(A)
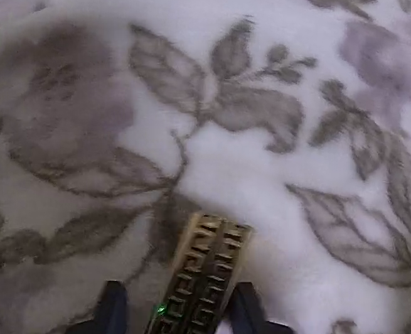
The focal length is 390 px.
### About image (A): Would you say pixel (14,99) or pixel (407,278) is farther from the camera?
pixel (14,99)

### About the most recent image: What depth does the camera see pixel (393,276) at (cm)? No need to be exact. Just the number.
13

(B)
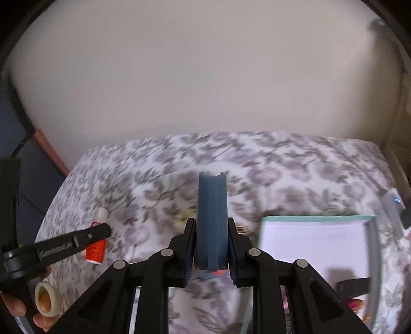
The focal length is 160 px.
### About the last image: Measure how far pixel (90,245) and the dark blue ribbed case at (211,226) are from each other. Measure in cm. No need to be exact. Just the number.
15

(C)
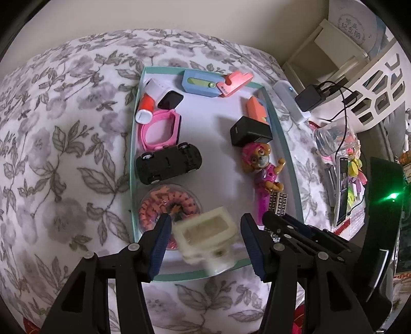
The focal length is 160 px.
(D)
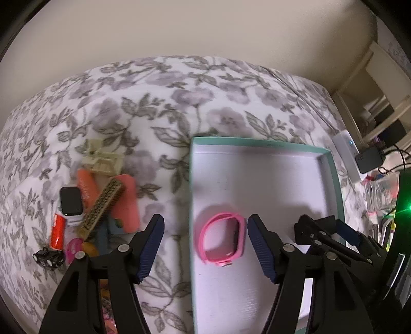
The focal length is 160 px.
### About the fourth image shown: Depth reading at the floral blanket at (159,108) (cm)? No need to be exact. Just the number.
23

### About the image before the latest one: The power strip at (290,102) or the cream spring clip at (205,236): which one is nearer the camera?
cream spring clip

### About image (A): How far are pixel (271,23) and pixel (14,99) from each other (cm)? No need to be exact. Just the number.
12

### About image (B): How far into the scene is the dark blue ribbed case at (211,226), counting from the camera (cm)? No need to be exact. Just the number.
9

